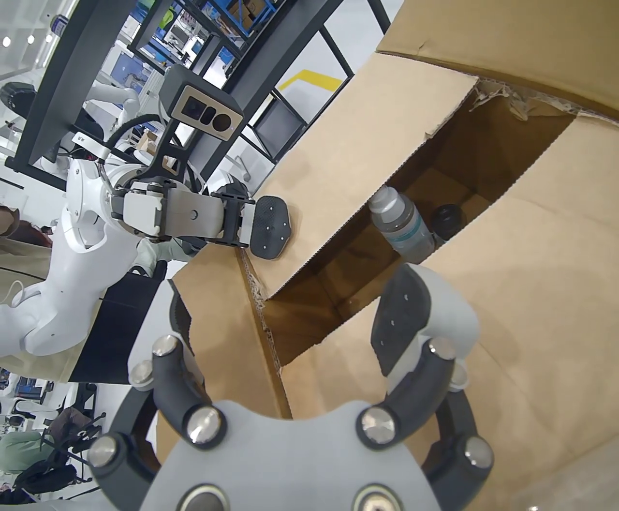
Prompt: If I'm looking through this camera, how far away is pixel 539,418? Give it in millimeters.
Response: 76 millimeters

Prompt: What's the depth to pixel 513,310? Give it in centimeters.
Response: 8.9 centimeters

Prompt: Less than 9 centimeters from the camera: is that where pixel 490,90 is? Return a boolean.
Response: false

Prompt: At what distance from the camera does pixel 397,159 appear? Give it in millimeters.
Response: 153 millimeters

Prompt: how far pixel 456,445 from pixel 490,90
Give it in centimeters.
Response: 18.9 centimeters

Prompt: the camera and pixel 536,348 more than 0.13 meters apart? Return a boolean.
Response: false

